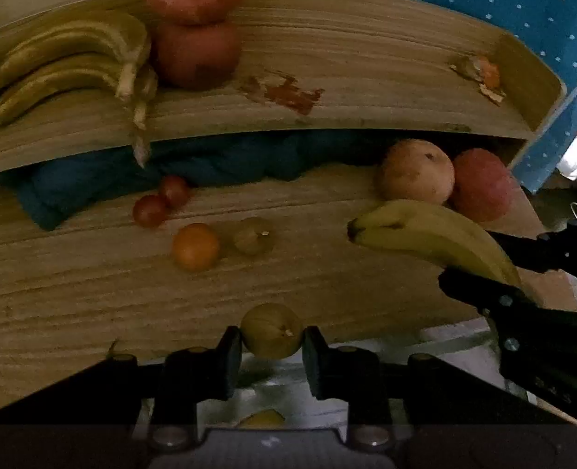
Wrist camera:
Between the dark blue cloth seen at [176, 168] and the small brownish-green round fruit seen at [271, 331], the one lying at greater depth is the dark blue cloth.
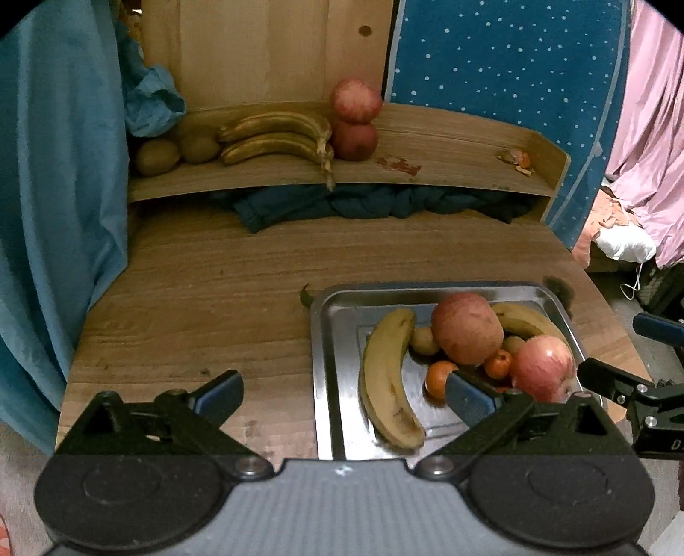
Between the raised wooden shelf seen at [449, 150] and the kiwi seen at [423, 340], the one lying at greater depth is the raised wooden shelf.
